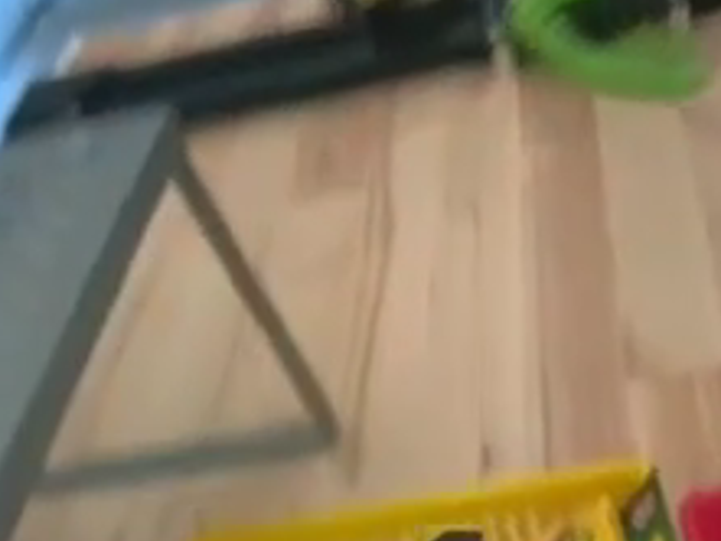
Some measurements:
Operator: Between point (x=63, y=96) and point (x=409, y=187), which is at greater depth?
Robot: point (x=63, y=96)
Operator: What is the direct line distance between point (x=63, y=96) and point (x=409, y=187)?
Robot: 12.1 inches
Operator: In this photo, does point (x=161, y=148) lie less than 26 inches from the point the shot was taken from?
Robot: yes
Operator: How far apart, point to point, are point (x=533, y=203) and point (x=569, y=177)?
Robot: 1.0 inches
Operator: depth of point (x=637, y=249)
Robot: 18.9 inches
